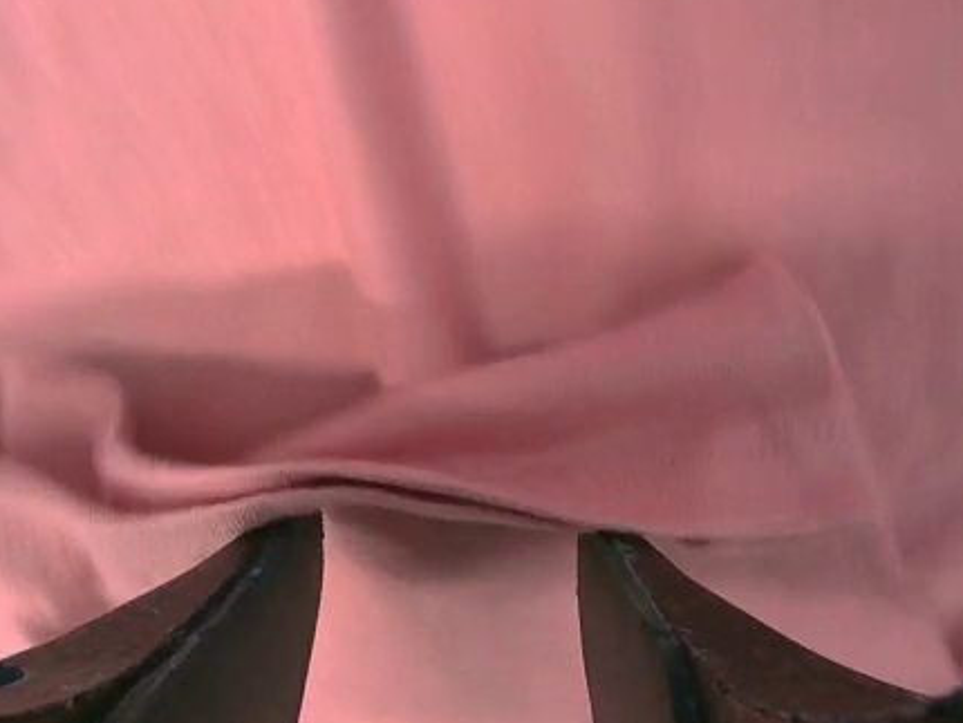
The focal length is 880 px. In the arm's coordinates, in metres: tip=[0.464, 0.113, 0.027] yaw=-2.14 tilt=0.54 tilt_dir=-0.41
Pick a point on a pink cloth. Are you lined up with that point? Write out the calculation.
Pink cloth: pixel (720, 216)
Going straight down, the gripper lands at: (450, 506)
Gap right in the image ≈ 0.043 m
Gap up in the image ≈ 0.049 m
Image right, in the arm's axes = (cos(yaw), sin(yaw)) = (cos(-2.14), sin(-2.14)) = (-0.539, -0.842)
Image up, in the arm's axes = (-sin(yaw), cos(yaw)) = (0.842, -0.539)
Move = gap right * image right + gap up * image up = 0.043 * (-0.539, -0.842) + 0.049 * (0.842, -0.539) = (0.018, -0.063) m
Goal = tip + move = (0.464, 0.113) + (0.018, -0.063) = (0.482, 0.050) m
Length of the move = sqrt(0.018^2 + (-0.063)^2) = 0.066 m
Lined up (within 0.02 m)? 0.066 >= 0.02, so no
